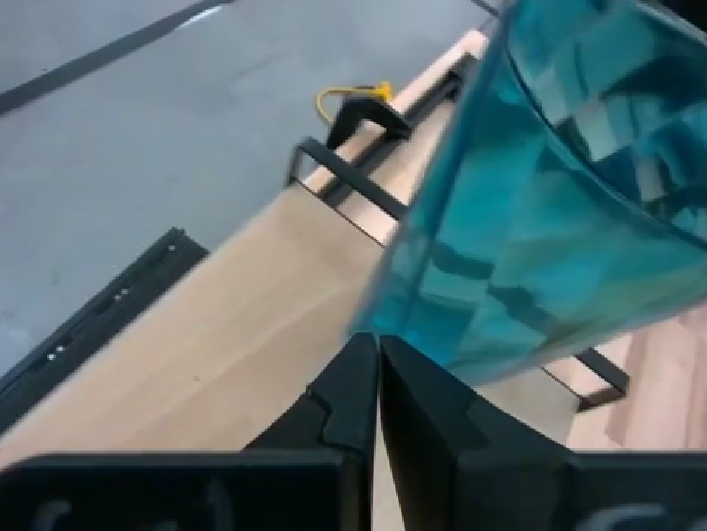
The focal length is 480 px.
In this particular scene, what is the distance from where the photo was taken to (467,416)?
0.222 ft

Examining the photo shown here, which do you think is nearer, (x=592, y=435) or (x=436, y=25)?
(x=592, y=435)

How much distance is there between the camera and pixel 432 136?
556 millimetres

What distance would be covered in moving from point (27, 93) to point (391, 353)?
170.7 cm

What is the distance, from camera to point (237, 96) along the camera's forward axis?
164.4 cm

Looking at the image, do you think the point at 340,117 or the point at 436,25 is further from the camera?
the point at 436,25

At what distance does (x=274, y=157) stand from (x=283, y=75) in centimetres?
40.7

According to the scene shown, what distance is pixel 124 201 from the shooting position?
51.47 inches

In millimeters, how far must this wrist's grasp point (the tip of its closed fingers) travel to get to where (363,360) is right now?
21

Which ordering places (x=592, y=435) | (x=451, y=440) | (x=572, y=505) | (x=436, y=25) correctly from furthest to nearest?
(x=436, y=25) → (x=592, y=435) → (x=451, y=440) → (x=572, y=505)

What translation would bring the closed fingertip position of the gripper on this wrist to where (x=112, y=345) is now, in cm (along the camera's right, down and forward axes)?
(-10.6, 1.3, 8.4)

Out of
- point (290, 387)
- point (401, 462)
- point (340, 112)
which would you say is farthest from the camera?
point (340, 112)

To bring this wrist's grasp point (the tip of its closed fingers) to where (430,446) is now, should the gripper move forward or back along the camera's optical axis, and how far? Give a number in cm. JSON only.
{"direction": "back", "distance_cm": 4.2}

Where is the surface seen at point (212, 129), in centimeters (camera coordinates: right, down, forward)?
(-45.9, -44.3, 153.7)

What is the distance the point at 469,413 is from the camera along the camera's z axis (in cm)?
6.9

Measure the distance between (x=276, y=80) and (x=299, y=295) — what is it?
66.44 inches

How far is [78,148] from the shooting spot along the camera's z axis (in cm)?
134.1

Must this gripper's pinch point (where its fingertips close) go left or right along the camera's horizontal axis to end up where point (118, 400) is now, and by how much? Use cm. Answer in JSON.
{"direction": "left", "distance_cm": 9.9}

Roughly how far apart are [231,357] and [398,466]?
0.14 m

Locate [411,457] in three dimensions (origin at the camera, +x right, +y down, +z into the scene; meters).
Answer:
(0.009, 0.031, 0.077)

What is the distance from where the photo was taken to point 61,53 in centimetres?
149.5

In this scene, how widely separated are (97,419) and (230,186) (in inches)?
52.39

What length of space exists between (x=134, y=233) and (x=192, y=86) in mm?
620

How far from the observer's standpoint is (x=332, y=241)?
0.26 meters

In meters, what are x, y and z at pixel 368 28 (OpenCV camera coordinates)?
(0.066, -1.035, 2.094)

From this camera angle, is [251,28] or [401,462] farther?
[251,28]

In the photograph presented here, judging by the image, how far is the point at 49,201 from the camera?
1.23 meters
